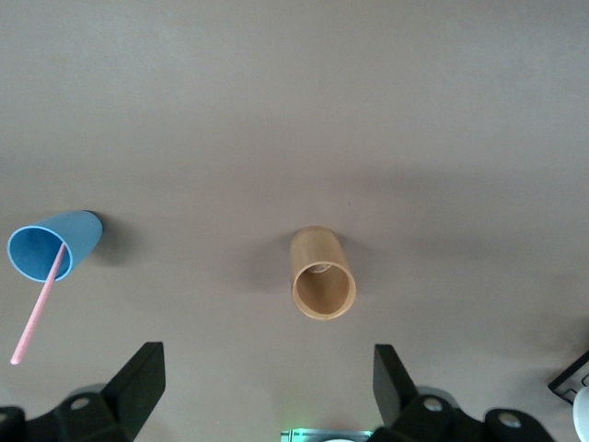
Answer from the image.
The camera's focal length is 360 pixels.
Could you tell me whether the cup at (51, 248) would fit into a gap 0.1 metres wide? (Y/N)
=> Y
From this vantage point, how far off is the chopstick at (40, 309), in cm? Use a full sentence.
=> Measured from the camera, the chopstick at (40, 309) is 43.3 centimetres away.
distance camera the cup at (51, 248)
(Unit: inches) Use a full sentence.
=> Along the camera's viewing axis, the cup at (51, 248) is 19.5 inches out.
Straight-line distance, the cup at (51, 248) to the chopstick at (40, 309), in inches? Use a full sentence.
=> The segment joining the cup at (51, 248) and the chopstick at (40, 309) has a length of 3.9 inches.
